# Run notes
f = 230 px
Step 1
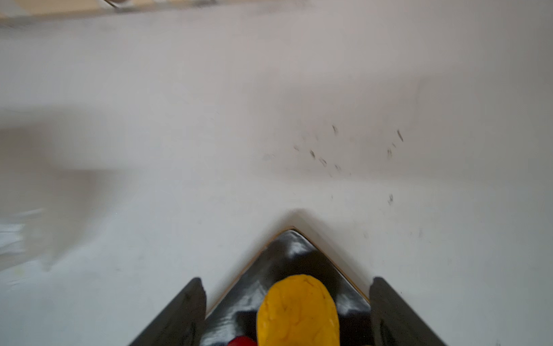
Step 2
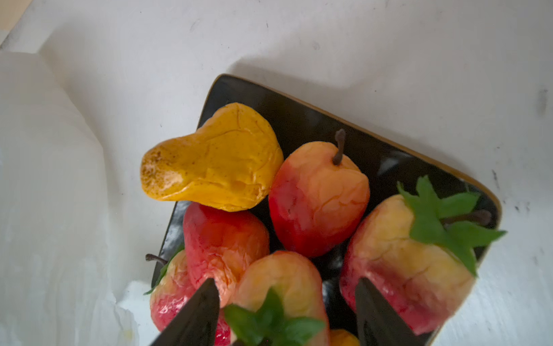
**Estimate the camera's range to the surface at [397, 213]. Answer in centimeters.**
10.8

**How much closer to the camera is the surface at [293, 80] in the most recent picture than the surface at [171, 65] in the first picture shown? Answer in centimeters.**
13.8

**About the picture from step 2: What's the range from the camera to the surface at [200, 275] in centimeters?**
14.4

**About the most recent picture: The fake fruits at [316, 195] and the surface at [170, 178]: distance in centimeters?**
7.1

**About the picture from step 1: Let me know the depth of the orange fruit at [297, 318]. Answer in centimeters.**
15.8

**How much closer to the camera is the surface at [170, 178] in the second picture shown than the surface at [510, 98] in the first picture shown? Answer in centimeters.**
13.0

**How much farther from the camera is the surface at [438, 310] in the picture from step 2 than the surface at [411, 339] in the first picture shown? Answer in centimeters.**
3.2

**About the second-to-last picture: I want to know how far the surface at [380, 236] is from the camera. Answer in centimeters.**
22.6

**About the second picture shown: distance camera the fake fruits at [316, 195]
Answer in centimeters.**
11.6

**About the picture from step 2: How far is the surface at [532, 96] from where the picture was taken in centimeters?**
11.4

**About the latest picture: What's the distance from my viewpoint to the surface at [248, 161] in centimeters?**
12.9

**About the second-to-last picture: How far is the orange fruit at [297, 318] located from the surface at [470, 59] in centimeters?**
32.5

